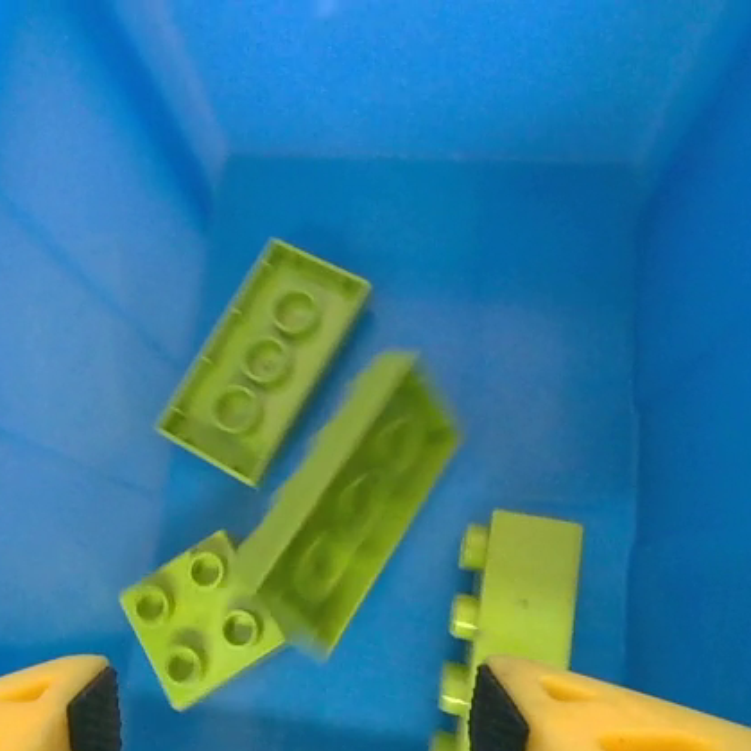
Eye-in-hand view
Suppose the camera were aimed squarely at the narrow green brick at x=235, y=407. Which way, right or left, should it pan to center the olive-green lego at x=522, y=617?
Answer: Right.
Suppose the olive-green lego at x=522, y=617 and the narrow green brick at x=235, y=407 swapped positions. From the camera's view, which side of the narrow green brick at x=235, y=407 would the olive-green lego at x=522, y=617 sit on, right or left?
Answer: Left.
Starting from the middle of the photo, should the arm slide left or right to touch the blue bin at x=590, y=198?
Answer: Right.
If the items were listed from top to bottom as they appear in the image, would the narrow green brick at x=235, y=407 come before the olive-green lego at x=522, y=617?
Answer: Yes.
